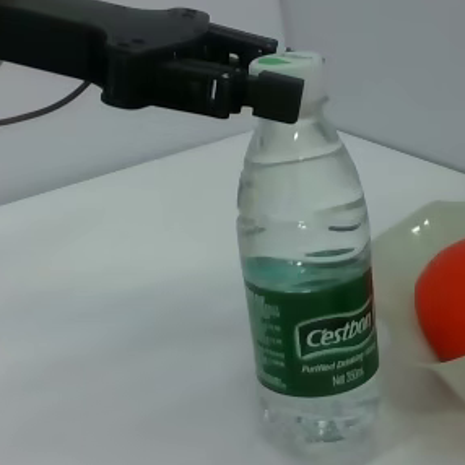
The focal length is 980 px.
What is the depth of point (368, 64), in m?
0.89
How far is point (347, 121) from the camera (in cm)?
95.6
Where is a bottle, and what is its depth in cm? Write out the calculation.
Pixel: (303, 231)
Opposite edges: (281, 53), (330, 444)
Size in the image = sqrt((330 - 281)^2 + (444 - 53)^2) = 394 px
Real size ≈ 18.4 cm
Depth = focal length * real size / size in the image = 980 * 18.4 / 394 = 45.8 cm
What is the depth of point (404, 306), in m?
0.53
